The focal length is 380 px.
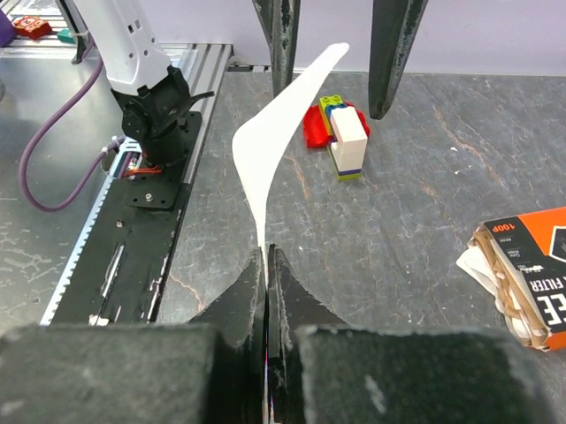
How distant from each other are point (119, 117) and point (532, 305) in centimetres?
63.3

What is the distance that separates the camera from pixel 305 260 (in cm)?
47.5

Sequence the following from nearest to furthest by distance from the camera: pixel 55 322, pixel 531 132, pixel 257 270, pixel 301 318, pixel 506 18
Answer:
pixel 301 318 < pixel 257 270 < pixel 55 322 < pixel 531 132 < pixel 506 18

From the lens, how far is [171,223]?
0.51 meters

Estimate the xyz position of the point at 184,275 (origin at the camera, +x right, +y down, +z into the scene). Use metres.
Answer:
(-0.122, 0.078, 0.467)

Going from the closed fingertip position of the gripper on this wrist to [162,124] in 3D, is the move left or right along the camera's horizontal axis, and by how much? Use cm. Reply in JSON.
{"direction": "left", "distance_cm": 14.6}

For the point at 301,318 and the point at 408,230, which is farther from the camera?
the point at 408,230

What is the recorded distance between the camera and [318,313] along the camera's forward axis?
85mm

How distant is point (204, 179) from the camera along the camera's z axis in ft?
1.82

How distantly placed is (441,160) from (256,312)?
1.788ft

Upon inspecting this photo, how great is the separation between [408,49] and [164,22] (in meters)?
0.73

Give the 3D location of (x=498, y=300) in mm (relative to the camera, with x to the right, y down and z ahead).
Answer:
(240, 99, 430)

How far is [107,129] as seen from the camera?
621 mm

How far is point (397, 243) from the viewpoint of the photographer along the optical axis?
19.13 inches

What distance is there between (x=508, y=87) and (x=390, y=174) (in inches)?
11.89

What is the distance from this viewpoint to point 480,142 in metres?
0.58

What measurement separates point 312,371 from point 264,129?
0.11 meters

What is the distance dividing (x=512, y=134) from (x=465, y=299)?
0.997 ft

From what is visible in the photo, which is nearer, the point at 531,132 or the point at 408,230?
the point at 408,230

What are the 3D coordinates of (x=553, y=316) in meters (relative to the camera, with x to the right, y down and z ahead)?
(0.260, 0.101, 0.373)

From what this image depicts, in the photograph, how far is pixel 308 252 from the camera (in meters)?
0.48

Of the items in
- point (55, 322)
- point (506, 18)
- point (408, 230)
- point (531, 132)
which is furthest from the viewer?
point (506, 18)

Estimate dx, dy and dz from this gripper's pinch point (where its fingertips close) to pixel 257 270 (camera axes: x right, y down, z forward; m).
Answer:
(-0.002, 0.001, -0.034)

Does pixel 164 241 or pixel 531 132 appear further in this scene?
pixel 531 132

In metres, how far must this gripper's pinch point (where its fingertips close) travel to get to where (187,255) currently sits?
0.35

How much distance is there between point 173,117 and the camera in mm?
487

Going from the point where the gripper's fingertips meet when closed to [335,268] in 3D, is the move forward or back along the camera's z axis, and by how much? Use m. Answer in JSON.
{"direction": "forward", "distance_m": 0.319}
